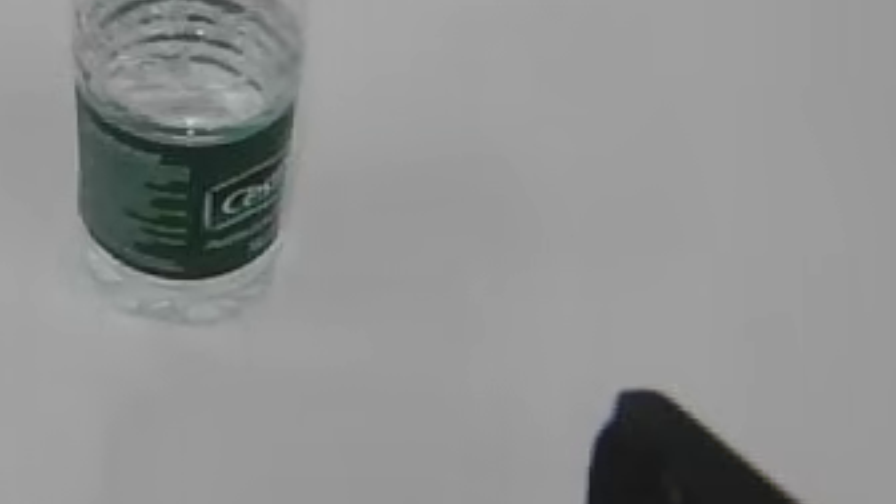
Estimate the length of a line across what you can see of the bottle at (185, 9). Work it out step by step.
Actual size ≈ 5.4 cm
Opposite edges: (76, 9), (302, 9)
Size in the image = 302 − 76 = 226 px
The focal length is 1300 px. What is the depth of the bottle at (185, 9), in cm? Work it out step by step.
Depth = focal length × actual size / size in the image = 1300 × 5.4 / 226 = 31.1 cm
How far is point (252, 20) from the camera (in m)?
0.308
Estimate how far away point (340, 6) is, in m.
0.476
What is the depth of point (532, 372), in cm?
37.7
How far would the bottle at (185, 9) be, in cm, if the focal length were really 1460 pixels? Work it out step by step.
Depth = focal length × actual size / size in the image = 1460 × 5.4 / 226 = 34.9 cm
